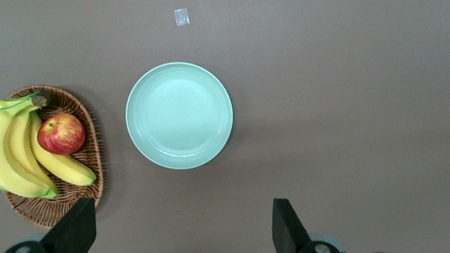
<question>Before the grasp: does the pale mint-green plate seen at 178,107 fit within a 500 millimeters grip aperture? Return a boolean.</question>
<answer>true</answer>
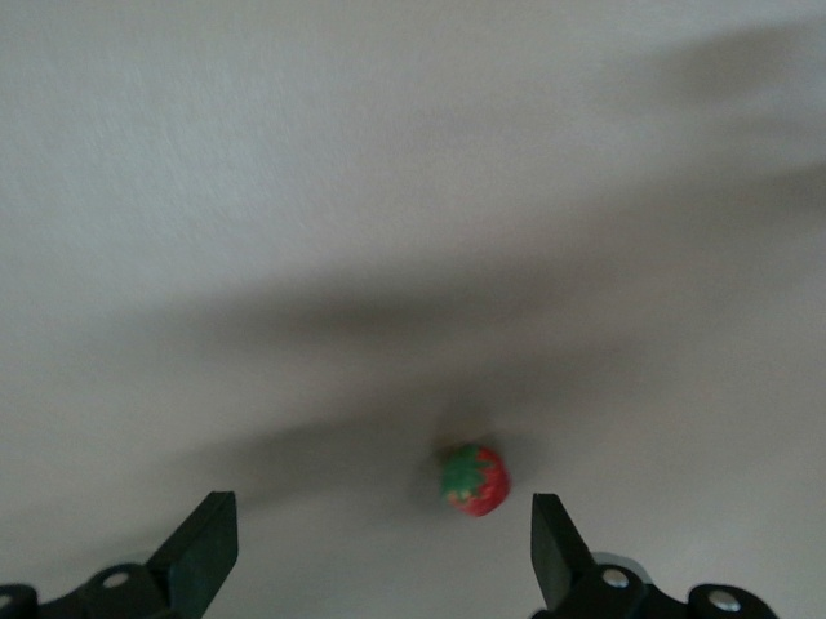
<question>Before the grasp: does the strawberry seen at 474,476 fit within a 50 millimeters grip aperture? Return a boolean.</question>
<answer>true</answer>
